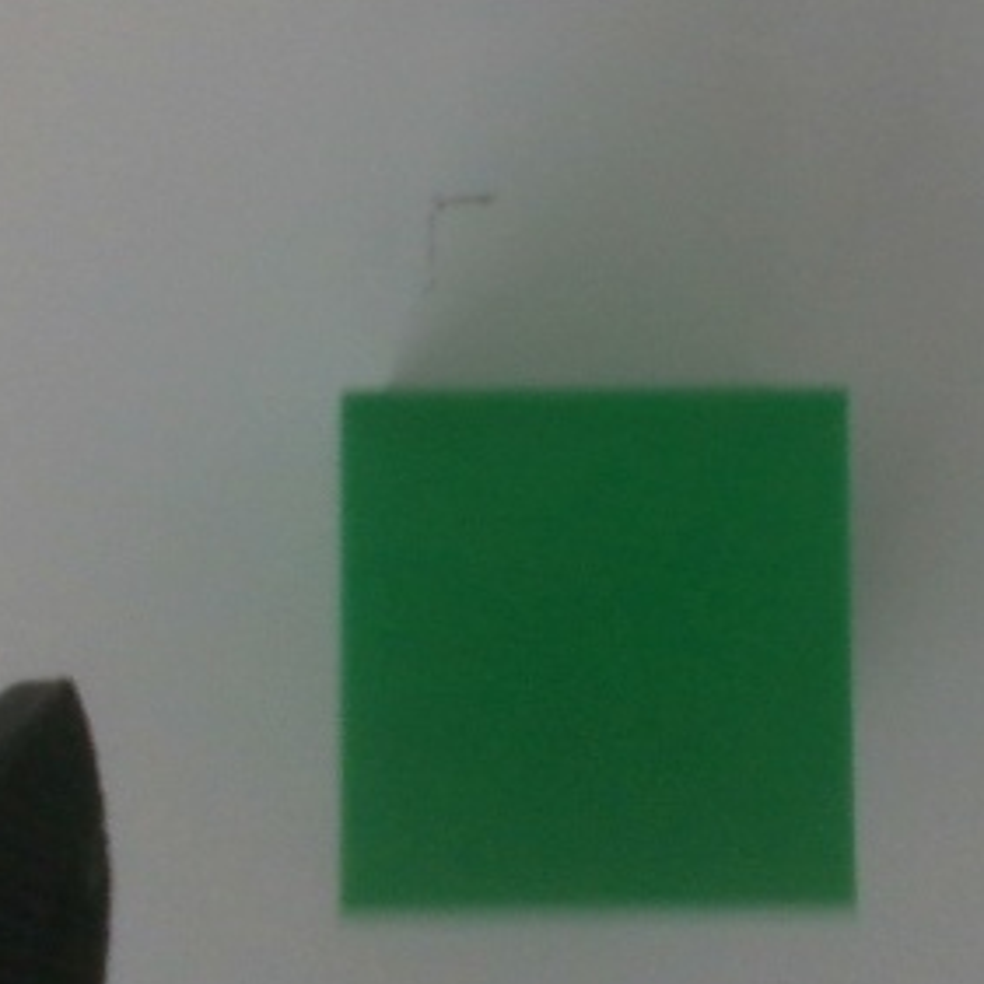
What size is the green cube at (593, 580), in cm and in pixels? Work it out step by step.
Actual span ≈ 4.7 cm
Edges: (591, 394), (597, 906)
Apparent span = √((597 − 591)² + (906 − 394)²) = 512 px
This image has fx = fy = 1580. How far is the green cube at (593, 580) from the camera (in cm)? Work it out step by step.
Depth = focal length × actual span / apparent span = 1580 × 4.7 / 512 = 14.5 cm
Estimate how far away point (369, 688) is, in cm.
14.7
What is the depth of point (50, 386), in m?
0.196
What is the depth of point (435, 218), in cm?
19.7
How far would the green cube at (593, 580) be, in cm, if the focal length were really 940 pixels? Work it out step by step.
Depth = focal length × actual span / apparent span = 940 × 4.7 / 512 = 8.6 cm
